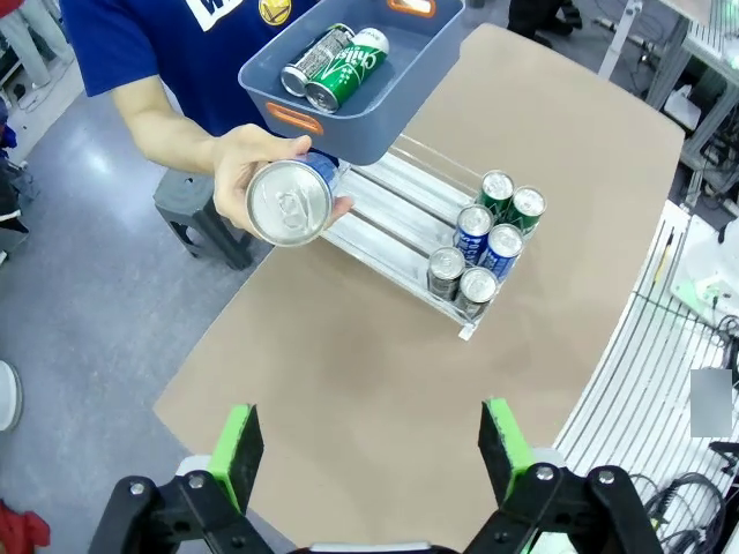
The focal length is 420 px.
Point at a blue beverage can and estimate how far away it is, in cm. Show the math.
Pixel: (504, 247)
Edge pixels: (487, 241), (515, 257)
Size in the image = sqrt((515 - 487)**2 + (257 - 241)**2) = 32 px
True size ~ 4.6 cm
Distance = focal length * true size / size in the image = 420 * 4.6 / 32 = 60.4 cm
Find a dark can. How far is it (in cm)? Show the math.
Pixel: (447, 264)
Edge pixels: (429, 267), (460, 277)
Size in the image = sqrt((460 - 429)**2 + (277 - 267)**2) = 33 px
True size ~ 4.6 cm
Distance = focal length * true size / size in the image = 420 * 4.6 / 33 = 58.5 cm
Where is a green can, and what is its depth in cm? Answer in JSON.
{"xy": [497, 193], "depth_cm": 59.2}
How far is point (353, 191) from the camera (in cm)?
77.0
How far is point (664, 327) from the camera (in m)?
0.762
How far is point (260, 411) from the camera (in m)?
0.659
